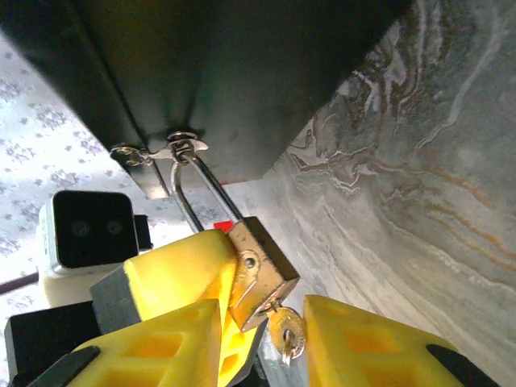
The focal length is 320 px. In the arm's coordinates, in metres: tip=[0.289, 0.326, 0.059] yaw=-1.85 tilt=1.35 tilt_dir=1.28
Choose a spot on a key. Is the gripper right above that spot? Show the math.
Key: at (286, 335)
Where the gripper would land: (268, 312)
Gap right in the image ≈ 0.001 m
Gap up in the image ≈ -0.010 m
Image right, in the arm's axes = (cos(yaw), sin(yaw)) = (cos(-1.85), sin(-1.85)) = (-0.276, -0.961)
Image up, in the arm's axes = (-sin(yaw), cos(yaw)) = (0.961, -0.276)
Move = gap right × image right + gap up × image up = 0.001 × (-0.276, -0.961) + (-0.010) × (0.961, -0.276) = (-0.010, 0.002) m
New position = tip + move = (0.289, 0.326) + (-0.010, 0.002) = (0.279, 0.328) m
Length of the move = √((-0.010)² + 0.002²) = 0.010 m
Lined up (within 0.02 m)? 0.010 < 0.02, so yes
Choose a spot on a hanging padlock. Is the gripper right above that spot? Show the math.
Hanging padlock: at (259, 270)
Where the gripper would land: (268, 312)
Gap right in the image ≈ -0.008 m
Gap up in the image ≈ 0.009 m
Image right, in the arm's axes = (cos(yaw), sin(yaw)) = (cos(-1.85), sin(-1.85)) = (-0.276, -0.961)
Image up, in the arm's axes = (-sin(yaw), cos(yaw)) = (0.961, -0.276)
Move = gap right × image right + gap up × image up = -0.008 × (-0.276, -0.961) + 0.009 × (0.961, -0.276) = (0.011, 0.005) m
New position = tip + move = (0.289, 0.326) + (0.011, 0.005) = (0.300, 0.331) m
Length of the move = √(0.011² + 0.005²) = 0.012 m
Lined up (within 0.02 m)? 0.012 < 0.02, so yes
